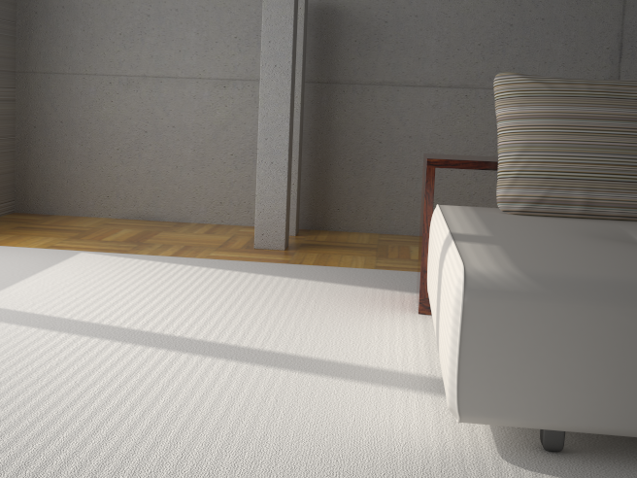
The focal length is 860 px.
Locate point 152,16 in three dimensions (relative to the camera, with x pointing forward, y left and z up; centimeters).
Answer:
(627, 123, 166)

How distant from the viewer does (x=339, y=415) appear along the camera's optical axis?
268 cm

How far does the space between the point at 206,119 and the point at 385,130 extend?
134 centimetres

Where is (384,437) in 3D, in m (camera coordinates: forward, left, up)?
(2.52, -0.19, -0.57)

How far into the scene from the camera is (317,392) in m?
2.87

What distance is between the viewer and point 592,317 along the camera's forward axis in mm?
2322

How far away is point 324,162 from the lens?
632 centimetres

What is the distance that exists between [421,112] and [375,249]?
117cm

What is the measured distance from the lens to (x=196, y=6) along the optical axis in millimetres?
6224

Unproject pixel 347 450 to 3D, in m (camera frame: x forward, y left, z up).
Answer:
(2.42, -0.08, -0.58)

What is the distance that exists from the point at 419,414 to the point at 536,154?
1.37m

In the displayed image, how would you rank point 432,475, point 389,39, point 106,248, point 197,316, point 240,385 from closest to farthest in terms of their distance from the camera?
1. point 432,475
2. point 240,385
3. point 197,316
4. point 106,248
5. point 389,39

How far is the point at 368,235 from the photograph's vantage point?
20.5 ft

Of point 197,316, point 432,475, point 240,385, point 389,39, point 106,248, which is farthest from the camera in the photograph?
point 389,39

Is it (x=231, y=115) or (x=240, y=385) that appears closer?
(x=240, y=385)

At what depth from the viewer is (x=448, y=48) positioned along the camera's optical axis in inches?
241

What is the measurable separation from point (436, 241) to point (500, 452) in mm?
1033

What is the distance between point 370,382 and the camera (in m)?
3.00

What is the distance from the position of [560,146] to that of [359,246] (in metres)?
2.36

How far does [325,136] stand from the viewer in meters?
6.29

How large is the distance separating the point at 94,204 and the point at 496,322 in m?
4.75

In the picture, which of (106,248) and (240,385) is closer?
(240,385)

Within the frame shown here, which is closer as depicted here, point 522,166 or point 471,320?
point 471,320
